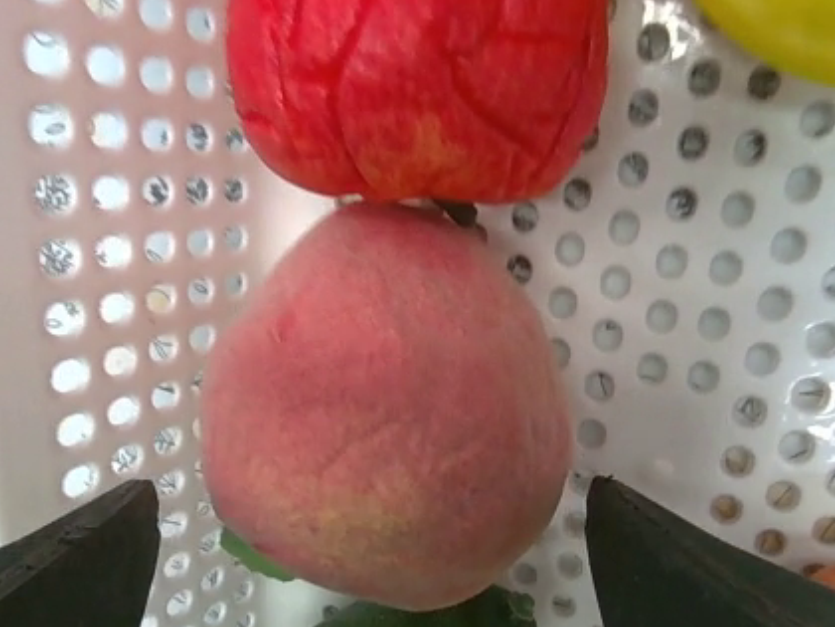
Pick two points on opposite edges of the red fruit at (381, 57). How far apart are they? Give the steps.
Physical span ~ 5.8 cm
Opposite edges: (229, 57), (605, 57)
Span in the image = 605 - 229 = 376 px
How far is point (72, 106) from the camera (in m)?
0.14
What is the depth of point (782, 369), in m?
0.16
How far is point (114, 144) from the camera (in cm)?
14.7
